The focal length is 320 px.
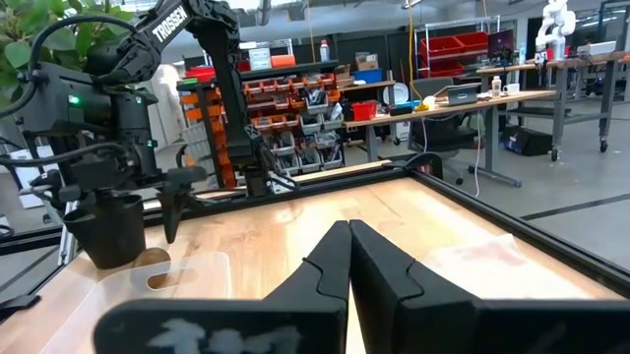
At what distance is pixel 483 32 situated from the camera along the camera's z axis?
4381 mm

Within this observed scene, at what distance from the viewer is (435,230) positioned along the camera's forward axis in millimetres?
503

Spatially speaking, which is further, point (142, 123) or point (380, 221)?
point (380, 221)

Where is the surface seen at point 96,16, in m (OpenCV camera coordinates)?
(-0.273, -0.200, 0.389)

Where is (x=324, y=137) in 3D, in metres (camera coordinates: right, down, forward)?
(0.051, -0.283, 2.218)

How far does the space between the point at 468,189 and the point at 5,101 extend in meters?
2.88

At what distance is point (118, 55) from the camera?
39.5 centimetres

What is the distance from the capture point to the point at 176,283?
1.491 feet

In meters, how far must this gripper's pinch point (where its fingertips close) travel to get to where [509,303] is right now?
0.08

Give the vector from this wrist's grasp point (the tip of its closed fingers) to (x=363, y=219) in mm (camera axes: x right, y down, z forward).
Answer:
(74, 57, 465)

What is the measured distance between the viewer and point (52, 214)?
7.432ft

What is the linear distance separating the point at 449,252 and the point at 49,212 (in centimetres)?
288.6

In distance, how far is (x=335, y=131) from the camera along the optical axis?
2231 millimetres

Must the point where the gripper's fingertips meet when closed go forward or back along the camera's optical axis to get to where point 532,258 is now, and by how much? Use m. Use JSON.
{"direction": "forward", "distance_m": 0.284}

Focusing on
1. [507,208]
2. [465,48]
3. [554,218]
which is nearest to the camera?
[554,218]

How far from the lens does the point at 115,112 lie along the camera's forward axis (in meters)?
0.40

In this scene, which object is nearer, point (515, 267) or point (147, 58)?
point (515, 267)

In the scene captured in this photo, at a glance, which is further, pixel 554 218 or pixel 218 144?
pixel 218 144

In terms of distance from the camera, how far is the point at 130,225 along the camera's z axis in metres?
0.52

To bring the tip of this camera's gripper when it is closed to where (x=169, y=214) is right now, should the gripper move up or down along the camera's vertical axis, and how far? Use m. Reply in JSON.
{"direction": "down", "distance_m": 0.031}

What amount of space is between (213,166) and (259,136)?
6.470ft

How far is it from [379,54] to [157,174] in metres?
4.58

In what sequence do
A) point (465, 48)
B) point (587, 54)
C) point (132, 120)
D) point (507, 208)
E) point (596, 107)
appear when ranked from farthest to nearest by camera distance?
point (465, 48)
point (596, 107)
point (587, 54)
point (507, 208)
point (132, 120)

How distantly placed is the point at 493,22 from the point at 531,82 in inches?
68.88

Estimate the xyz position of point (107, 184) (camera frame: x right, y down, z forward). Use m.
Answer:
(-0.252, 0.008, 0.380)

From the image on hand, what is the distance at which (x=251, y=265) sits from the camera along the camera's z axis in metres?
0.47

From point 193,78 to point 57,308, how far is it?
223.8cm
